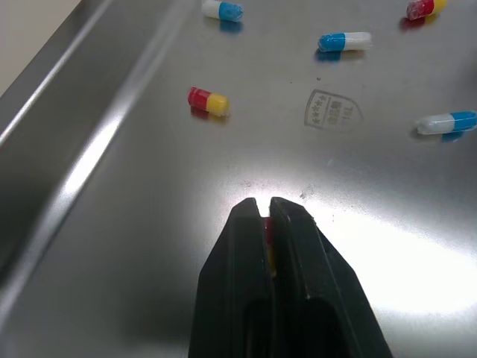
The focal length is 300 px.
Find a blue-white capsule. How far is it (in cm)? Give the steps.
Pixel: (343, 41)
Edge pixels: (318, 43), (370, 40)
Apparent size = √((370 - 318)² + (43 - 40)²) = 52 px
Real size ≈ 2.6 cm
Depth = focal length · real size / apparent size = 300 · 2.6 / 52 = 15.0 cm
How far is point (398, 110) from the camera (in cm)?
12.8
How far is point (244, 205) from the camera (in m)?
0.095
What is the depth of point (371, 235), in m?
0.104
